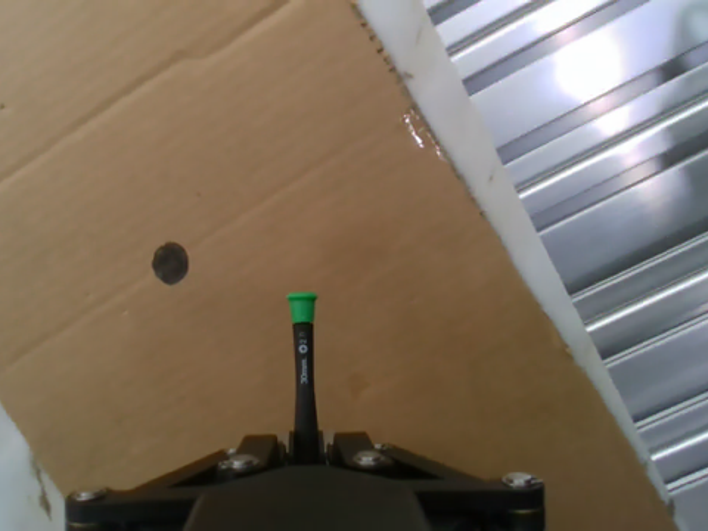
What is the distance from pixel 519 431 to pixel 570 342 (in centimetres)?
5.4

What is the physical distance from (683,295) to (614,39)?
13.7 centimetres

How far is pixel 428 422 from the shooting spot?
36.7 centimetres

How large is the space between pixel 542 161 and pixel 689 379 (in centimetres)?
14.0

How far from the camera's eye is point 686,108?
34.6cm

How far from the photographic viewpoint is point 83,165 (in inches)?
14.11

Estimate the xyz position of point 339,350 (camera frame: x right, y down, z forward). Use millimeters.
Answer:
(-8, 46, 364)

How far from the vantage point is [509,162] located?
353 millimetres

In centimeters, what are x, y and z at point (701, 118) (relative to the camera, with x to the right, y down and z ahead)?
(17.4, -7.4, 34.6)

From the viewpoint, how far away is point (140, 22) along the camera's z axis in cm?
34.5

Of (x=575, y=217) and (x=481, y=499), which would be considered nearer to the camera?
(x=481, y=499)

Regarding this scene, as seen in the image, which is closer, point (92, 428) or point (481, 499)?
point (481, 499)

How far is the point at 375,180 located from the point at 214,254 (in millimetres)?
96

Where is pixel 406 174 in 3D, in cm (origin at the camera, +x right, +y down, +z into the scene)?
(2.7, -4.8, 35.0)

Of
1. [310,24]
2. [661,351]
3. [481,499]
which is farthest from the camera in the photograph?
[661,351]

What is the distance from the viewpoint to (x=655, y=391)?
366 mm

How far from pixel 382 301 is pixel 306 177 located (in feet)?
0.256

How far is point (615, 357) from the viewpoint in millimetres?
366

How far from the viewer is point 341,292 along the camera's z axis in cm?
36.0

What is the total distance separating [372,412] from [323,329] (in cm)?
5.3

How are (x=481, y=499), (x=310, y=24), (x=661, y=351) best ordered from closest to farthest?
(x=481, y=499), (x=310, y=24), (x=661, y=351)

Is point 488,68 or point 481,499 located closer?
point 481,499

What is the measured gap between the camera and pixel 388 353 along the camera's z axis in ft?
1.190
